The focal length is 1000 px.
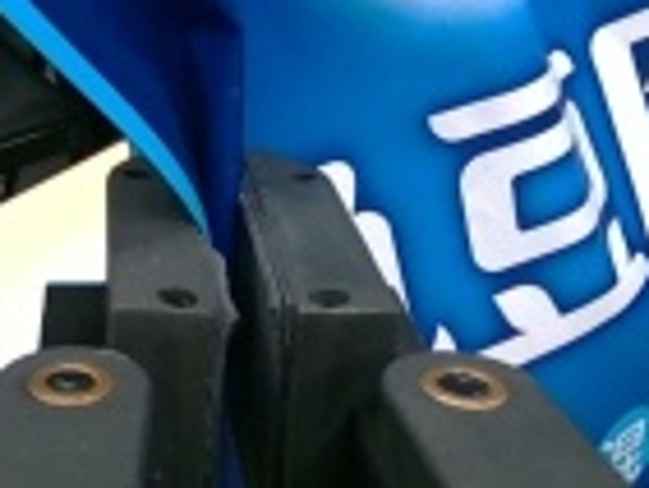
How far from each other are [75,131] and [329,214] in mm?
1096

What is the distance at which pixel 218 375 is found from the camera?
0.283 ft

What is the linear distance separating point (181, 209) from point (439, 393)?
0.04 m

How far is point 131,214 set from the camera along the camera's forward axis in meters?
0.10

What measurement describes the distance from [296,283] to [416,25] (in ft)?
0.16

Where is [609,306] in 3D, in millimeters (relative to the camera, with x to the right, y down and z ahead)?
(44, 10, 170)

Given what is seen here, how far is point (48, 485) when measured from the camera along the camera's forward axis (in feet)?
0.21

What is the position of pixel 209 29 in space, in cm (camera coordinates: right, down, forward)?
(-1.2, -2.1, 9.9)

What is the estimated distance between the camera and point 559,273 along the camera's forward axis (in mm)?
159

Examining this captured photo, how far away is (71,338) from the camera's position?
9.3 cm

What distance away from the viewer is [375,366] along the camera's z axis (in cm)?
8.6

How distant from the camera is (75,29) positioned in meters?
0.09

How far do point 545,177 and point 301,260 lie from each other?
6.6 cm

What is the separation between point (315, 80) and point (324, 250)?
1.27 inches

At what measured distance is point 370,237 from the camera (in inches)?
5.43

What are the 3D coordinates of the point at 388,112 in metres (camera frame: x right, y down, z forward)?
(0.007, -0.016, 0.128)

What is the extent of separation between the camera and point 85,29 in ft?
0.30

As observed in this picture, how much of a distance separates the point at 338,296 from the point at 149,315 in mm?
16
